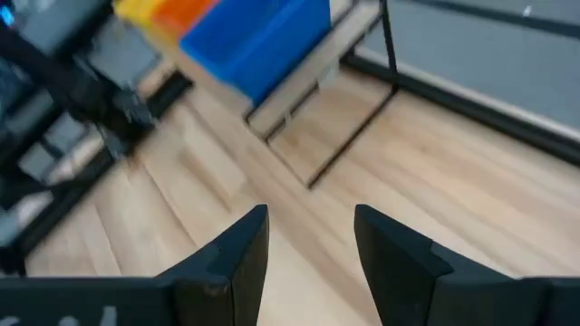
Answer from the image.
Operator: To point my fingers straight at the blue basket at (268, 32), up or down in my image? Tell me briefly.
Robot: Up in the wrist-cam view.
Operator: How far is the blue basket at (268, 32) in front of your fingers, counting only the gripper's forward direction in centimetres? Answer in a sentence.
Robot: It's 21.2 cm.
Operator: You're trying to reach the blue basket at (268, 32). Move left or right? Tell me briefly.
Robot: left
